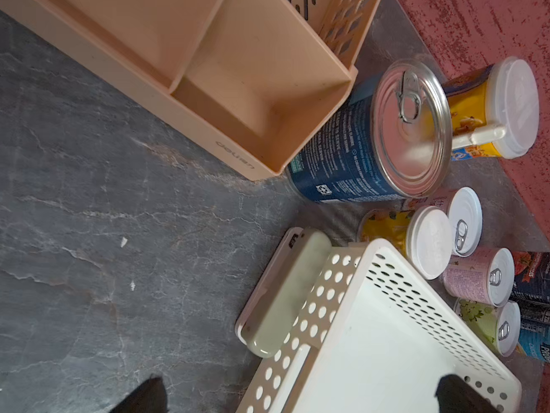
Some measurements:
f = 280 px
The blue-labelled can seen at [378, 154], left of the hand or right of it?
Looks like right.
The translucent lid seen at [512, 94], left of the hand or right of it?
Looks like right.
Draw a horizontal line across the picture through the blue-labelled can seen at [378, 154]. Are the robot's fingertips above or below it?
In the picture, the robot's fingertips are below the blue-labelled can seen at [378, 154].
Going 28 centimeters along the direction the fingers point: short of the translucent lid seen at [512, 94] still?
No
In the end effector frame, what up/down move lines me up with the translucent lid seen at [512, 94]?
Nudge it 7.8 centimeters up.
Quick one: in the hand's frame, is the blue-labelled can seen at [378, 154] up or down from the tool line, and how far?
You'd move 4.9 centimeters up.
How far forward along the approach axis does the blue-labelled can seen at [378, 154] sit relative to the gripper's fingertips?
About 10.9 centimeters.
